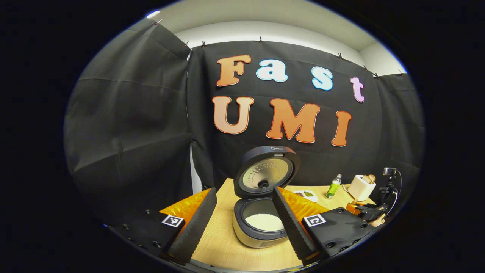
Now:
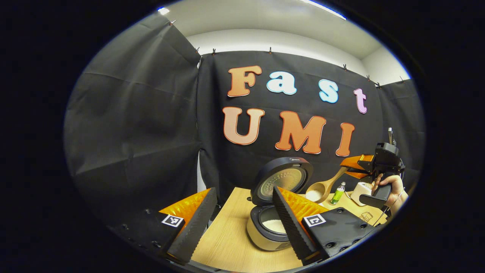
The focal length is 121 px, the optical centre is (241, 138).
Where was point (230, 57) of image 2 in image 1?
[219, 48]
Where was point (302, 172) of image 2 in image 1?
[287, 163]
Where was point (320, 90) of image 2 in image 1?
[313, 77]
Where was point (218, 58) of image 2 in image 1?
[208, 50]
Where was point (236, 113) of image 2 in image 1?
[225, 102]
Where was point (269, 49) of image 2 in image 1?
[260, 38]
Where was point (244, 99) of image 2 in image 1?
[233, 88]
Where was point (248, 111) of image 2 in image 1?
[238, 100]
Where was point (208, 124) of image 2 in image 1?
[198, 115]
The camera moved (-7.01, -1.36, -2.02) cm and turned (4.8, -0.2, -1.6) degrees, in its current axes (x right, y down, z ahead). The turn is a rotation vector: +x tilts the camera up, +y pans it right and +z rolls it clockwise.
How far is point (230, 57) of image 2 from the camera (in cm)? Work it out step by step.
Match in image 1: (219, 48)
Lens distortion: too large to triangulate
Depth ≈ 89.6 cm
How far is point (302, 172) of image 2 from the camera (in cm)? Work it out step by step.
Match in image 1: (287, 163)
Lens distortion: too large to triangulate
Depth ≈ 39.9 cm
